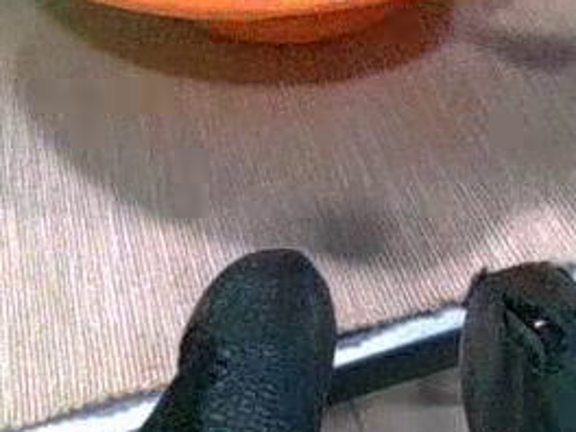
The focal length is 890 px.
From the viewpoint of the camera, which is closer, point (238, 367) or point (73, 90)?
point (238, 367)

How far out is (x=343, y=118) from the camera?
0.231m

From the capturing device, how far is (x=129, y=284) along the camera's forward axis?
0.205 m

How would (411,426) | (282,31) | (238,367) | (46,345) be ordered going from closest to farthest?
(238,367) → (46,345) → (282,31) → (411,426)

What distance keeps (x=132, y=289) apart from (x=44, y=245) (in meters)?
0.027

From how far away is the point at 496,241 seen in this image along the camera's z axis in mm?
201

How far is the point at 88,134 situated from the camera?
23.7 centimetres

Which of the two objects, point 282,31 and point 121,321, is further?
point 282,31

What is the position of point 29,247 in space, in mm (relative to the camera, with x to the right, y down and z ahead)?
(-62, 8, 214)

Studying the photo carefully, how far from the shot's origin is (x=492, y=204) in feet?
0.683

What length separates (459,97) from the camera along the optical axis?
23.3cm

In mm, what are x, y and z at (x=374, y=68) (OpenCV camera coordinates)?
(23, -40, 243)

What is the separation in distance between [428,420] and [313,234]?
2.228 feet

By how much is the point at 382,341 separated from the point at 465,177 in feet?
0.164

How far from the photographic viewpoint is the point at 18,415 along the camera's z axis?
0.612 ft

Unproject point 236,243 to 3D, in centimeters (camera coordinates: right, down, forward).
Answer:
(-1.2, 0.7, 20.9)

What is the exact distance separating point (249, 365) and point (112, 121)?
175 mm

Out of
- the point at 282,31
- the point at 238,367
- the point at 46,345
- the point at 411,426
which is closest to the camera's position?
the point at 238,367

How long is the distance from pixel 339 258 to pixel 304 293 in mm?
117

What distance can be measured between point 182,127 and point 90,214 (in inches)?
1.38

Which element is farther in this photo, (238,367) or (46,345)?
(46,345)

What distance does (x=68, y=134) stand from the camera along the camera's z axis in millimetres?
237

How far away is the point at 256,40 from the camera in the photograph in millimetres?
250
